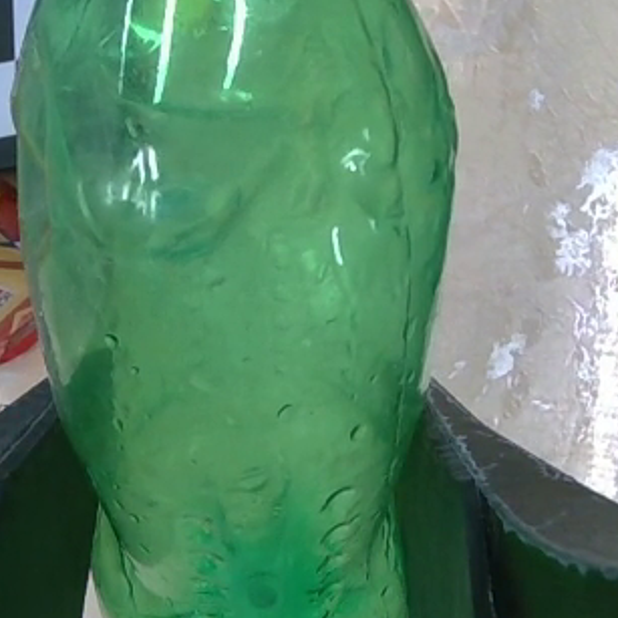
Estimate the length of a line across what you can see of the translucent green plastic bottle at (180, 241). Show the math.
Real size ≈ 5.2 cm
Opposite edges: (25, 241), (443, 241)
Size in the image = 443 - 25 = 418 px
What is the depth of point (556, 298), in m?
0.298
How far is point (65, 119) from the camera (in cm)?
8.5
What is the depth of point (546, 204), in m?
0.309
